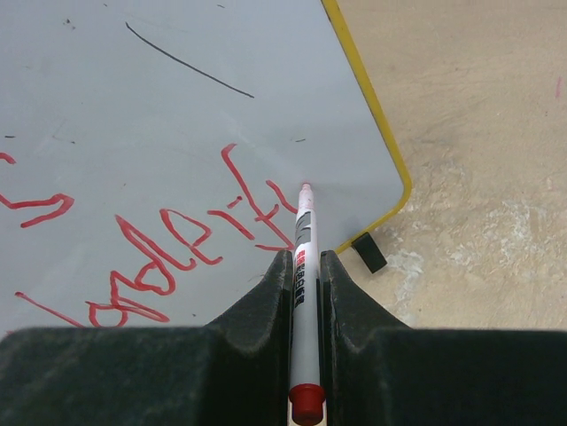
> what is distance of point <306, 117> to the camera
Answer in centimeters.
Depth: 18.2 centimeters.
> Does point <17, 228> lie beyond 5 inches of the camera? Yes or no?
Yes.
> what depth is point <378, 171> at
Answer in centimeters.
Close to 21.5 centimeters.
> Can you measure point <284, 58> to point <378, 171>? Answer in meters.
My estimate is 0.086 meters.
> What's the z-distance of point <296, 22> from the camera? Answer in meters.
I'd estimate 0.155 meters.
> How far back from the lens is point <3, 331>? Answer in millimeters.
Depth: 206 millimeters.
